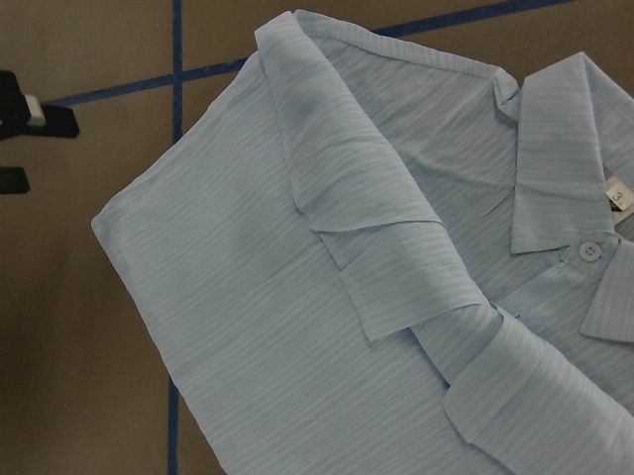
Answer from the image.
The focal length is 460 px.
Distance of pixel 216,51 from the lens?
[A] 0.725 m
[B] 0.404 m
[B]

pixel 422,435 further from lens than pixel 193,353
[A] No
[B] Yes
[A]

camera to pixel 311,427 distance pls
[A] 0.611 m
[B] 0.341 m
[C] 1.096 m
[B]

Need depth of pixel 605,376 from the camera.
[A] 0.288 m
[B] 0.512 m
[A]

If I drew a straight line from pixel 193,353 to pixel 311,427, how long would it be?
[A] 0.173 m
[B] 0.113 m
[C] 0.074 m
[B]

Can you measure pixel 216,51 to pixel 422,435?
[A] 0.353 m
[B] 0.197 m
[A]

Give the depth of pixel 419,172 relative to the camera.
[A] 0.190 m
[B] 0.333 m
[B]

